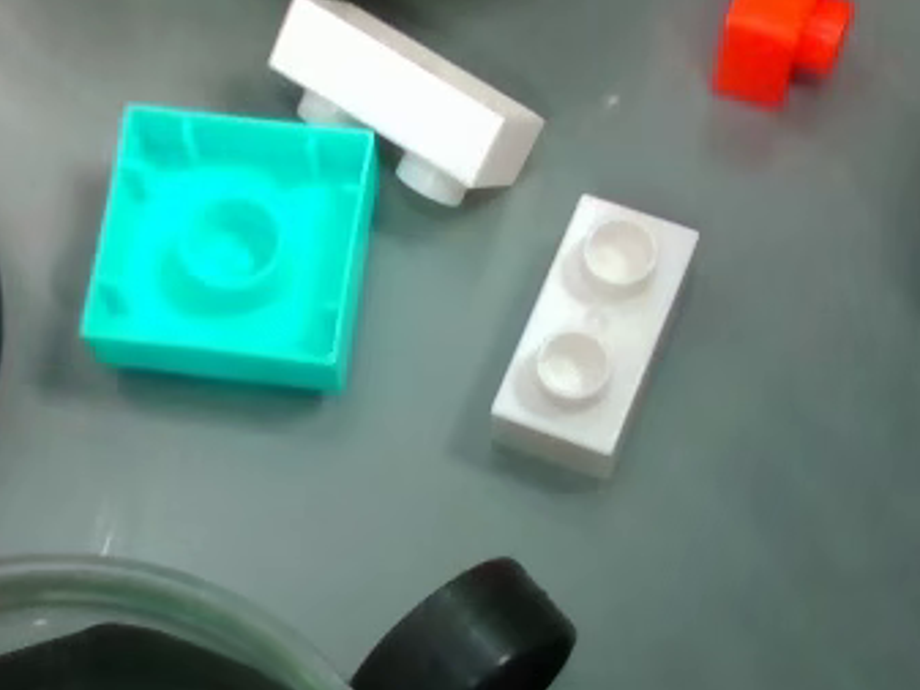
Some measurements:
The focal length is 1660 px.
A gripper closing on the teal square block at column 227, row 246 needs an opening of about 0.033 metres.
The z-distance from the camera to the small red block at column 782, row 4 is 0.205 metres.
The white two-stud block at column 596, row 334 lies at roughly 0.199 metres from the camera.
